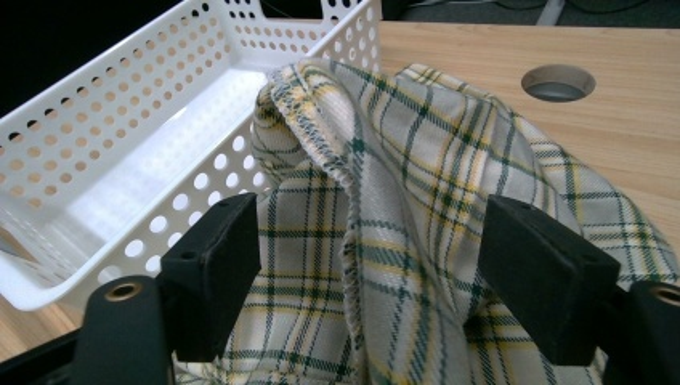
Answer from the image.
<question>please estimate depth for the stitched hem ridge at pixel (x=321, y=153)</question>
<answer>It's about 7 centimeters away.</answer>
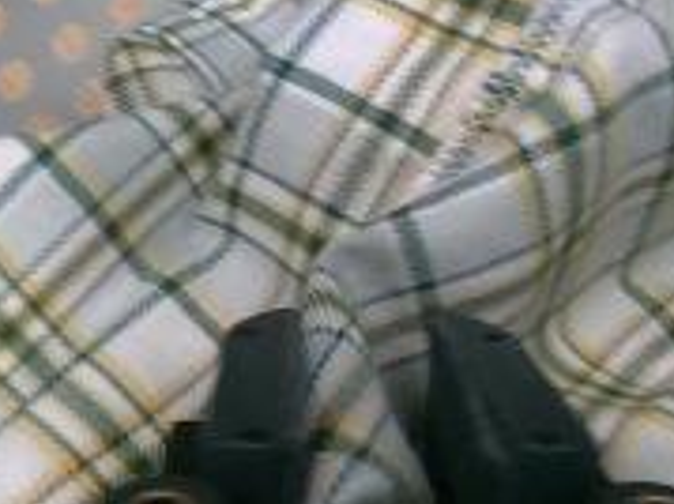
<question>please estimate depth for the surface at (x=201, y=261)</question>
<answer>It's about 12 centimeters away.</answer>
